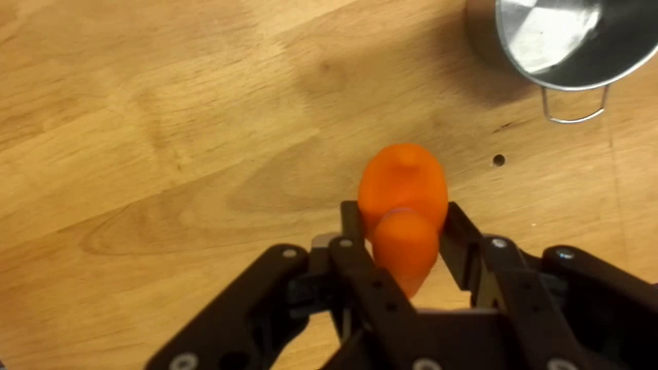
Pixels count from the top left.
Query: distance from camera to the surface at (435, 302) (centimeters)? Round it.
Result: 34 centimeters
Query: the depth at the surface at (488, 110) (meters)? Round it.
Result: 0.28 meters
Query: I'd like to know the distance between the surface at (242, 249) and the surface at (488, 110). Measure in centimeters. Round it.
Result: 23 centimeters
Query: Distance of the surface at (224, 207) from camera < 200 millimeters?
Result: no
